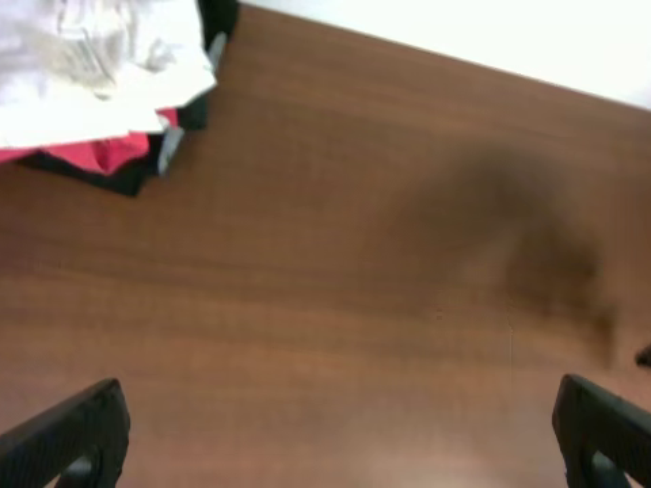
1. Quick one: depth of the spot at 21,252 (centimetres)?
45.6
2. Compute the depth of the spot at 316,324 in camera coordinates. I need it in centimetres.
50.5
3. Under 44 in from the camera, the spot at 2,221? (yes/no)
Yes.
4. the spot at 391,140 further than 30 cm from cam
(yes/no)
Yes.
